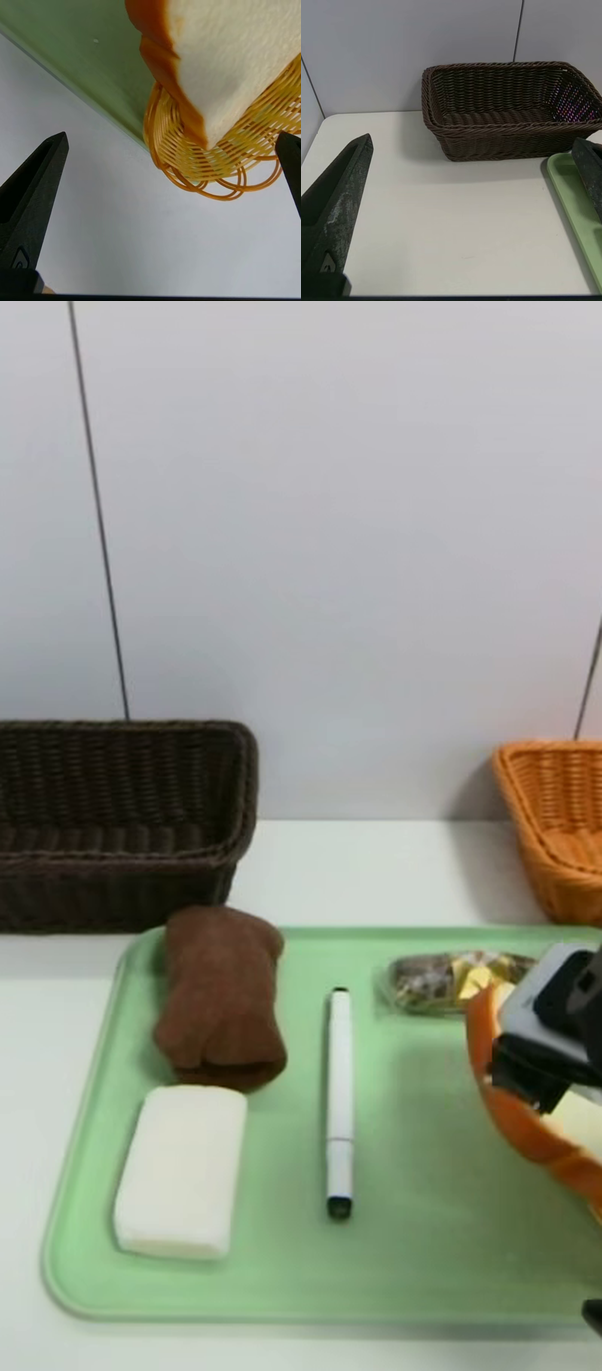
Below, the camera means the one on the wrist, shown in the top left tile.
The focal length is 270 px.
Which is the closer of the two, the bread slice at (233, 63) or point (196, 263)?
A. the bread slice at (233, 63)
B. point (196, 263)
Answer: A.
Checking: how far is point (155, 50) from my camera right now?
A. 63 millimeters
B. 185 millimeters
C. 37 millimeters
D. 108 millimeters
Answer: D.
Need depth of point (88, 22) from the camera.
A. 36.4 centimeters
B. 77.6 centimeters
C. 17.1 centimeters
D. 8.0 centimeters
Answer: C.
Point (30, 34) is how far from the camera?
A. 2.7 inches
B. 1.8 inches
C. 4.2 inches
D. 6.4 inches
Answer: D.
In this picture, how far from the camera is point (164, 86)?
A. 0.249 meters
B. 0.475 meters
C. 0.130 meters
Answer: C.
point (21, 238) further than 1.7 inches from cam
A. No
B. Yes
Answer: B.
